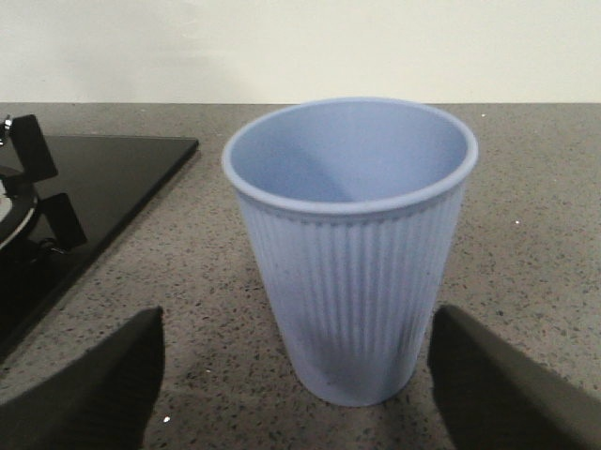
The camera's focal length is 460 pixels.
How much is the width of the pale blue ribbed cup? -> Roughly 71 mm
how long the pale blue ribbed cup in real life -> Roughly 112 mm
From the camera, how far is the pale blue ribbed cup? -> Roughly 200 mm
